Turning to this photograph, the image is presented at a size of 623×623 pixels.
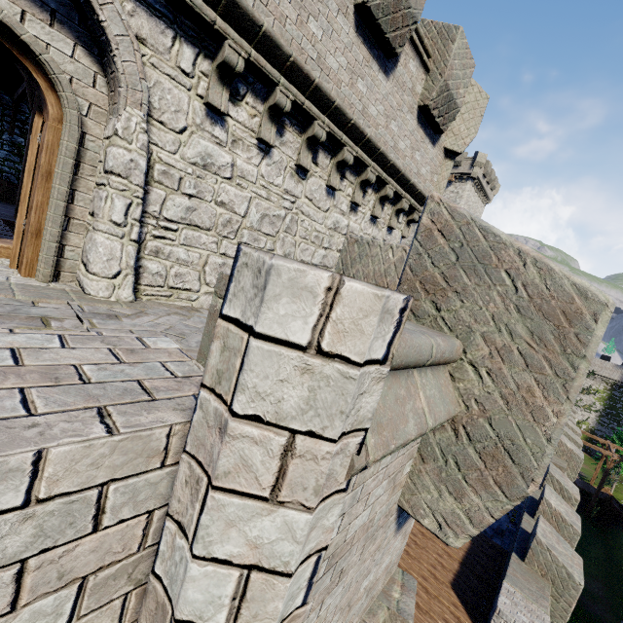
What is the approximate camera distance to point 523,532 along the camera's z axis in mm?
10219

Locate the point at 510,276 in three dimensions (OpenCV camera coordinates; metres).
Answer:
(1.25, -0.22, 1.96)

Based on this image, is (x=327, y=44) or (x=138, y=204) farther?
(x=327, y=44)

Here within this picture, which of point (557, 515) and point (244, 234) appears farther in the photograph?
point (557, 515)

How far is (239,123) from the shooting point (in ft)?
16.9

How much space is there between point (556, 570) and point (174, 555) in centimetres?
1190

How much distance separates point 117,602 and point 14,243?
499 centimetres

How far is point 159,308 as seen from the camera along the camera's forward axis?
4664 millimetres

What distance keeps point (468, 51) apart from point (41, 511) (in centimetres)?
1106

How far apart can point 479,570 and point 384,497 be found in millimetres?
11082

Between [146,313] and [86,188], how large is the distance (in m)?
1.91

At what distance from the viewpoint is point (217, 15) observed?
423 cm

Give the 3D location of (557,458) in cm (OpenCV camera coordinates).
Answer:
(1267, 755, 1606)

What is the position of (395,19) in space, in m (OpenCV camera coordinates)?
(1.60, -5.54, 5.91)

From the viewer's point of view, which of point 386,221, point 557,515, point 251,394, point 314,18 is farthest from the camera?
point 557,515

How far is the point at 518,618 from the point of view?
713cm

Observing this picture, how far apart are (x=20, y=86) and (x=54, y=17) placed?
1476cm

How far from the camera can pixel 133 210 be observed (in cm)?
418

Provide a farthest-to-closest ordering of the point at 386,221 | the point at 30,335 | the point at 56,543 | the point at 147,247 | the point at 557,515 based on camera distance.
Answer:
the point at 557,515, the point at 386,221, the point at 147,247, the point at 30,335, the point at 56,543

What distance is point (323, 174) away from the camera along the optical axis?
6.81m

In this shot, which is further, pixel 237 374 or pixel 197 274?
pixel 197 274

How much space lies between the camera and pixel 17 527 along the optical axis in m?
0.89

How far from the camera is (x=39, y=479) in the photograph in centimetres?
89
